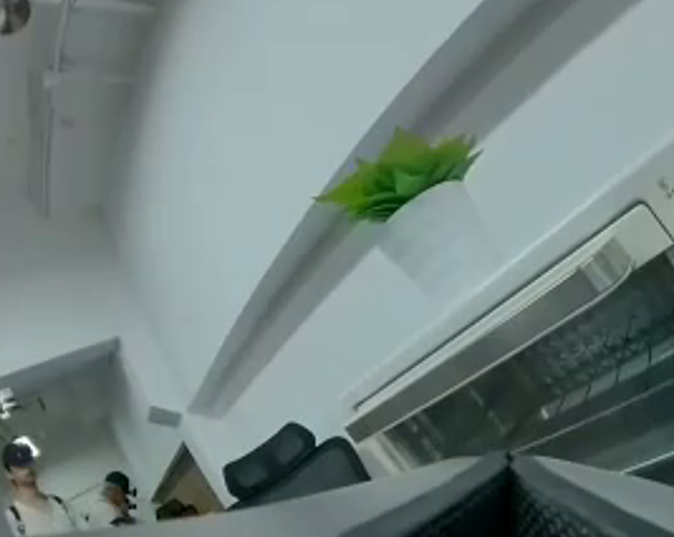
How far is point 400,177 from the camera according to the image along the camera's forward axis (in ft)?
1.063

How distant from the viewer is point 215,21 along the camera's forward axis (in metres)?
1.403

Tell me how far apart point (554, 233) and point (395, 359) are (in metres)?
0.175

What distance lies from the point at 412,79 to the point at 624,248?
0.742m

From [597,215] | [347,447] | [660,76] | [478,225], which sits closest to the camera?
[597,215]

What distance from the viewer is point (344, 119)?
0.953 metres

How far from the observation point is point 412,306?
1080 millimetres

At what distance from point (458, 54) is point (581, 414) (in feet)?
2.503

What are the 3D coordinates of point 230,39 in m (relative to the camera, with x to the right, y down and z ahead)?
(-0.421, -0.785, 1.324)

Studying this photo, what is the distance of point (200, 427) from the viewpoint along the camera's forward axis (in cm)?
251.7

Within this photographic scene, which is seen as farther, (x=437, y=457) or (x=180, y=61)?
(x=180, y=61)

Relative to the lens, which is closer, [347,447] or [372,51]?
[372,51]

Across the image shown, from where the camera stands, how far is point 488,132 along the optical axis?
81.5cm

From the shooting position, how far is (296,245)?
1.274m

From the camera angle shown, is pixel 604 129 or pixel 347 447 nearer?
pixel 604 129

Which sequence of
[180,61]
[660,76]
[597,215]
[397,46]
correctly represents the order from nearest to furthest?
[597,215]
[660,76]
[397,46]
[180,61]

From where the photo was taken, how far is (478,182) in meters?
0.858

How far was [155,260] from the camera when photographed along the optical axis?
7.294 ft

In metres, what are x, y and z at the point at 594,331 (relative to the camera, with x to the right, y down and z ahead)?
(0.314, 0.083, 0.397)

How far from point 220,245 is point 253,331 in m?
0.421

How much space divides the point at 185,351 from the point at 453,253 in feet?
6.914

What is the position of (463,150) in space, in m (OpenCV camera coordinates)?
(0.110, -0.112, 0.334)

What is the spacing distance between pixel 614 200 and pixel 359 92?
0.837 metres
